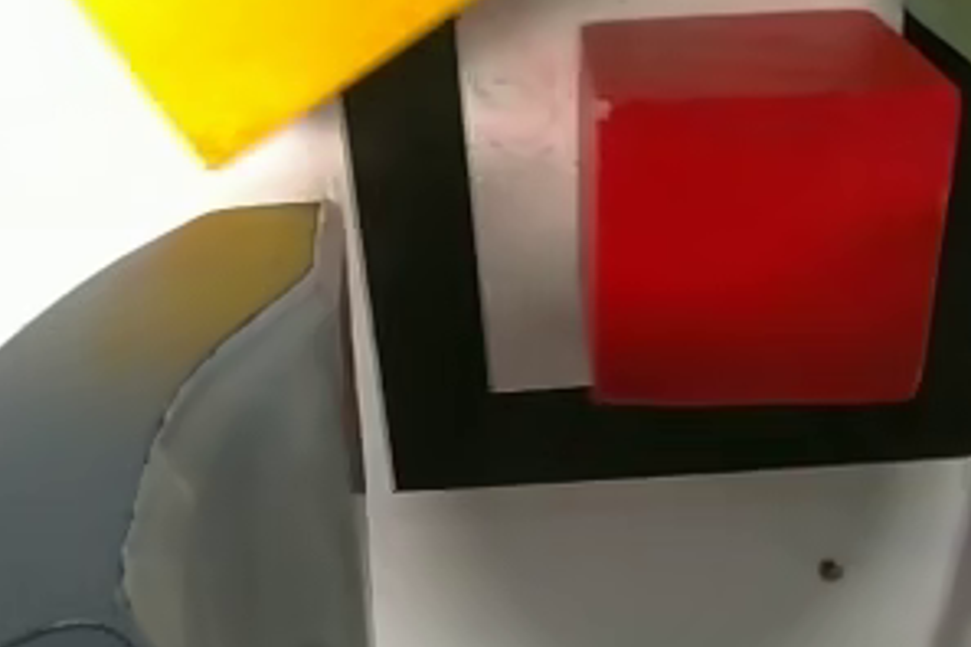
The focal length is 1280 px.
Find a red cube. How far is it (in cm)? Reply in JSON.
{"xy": [766, 155], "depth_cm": 14.6}
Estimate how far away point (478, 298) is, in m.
0.201
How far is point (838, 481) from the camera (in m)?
0.210
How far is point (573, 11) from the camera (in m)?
0.179
